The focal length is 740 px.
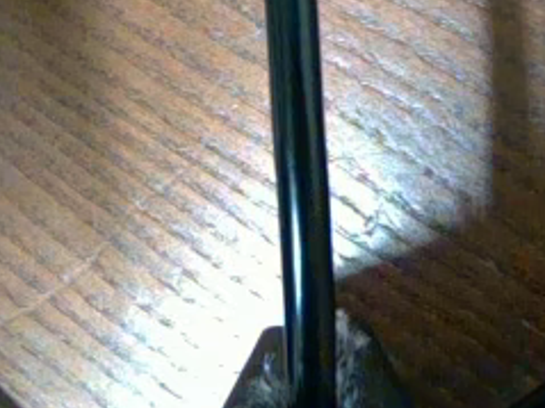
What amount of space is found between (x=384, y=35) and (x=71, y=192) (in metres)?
0.05

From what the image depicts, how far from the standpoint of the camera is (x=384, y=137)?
0.303 feet

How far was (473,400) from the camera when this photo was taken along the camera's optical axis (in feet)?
0.31

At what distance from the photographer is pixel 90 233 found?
4.38 inches

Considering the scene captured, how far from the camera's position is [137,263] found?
4.29 inches

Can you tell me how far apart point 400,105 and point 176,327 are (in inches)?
1.78

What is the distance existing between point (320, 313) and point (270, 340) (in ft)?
0.06

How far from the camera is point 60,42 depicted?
10.8cm

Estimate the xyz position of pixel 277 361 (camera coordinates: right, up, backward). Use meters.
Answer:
(0.001, -0.019, -0.091)

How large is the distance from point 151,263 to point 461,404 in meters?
0.05

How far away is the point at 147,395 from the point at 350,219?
0.137 feet

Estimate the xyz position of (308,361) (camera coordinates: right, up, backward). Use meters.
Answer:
(0.004, -0.017, -0.082)

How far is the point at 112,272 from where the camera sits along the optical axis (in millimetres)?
111

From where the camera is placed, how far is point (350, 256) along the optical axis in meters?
0.10

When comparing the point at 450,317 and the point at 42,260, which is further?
the point at 42,260

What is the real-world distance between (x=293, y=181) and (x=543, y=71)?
3.2 centimetres

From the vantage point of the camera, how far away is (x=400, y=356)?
96 millimetres

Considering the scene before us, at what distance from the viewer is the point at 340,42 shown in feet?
0.30

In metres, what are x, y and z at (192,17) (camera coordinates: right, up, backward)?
(-0.011, 0.025, -0.099)
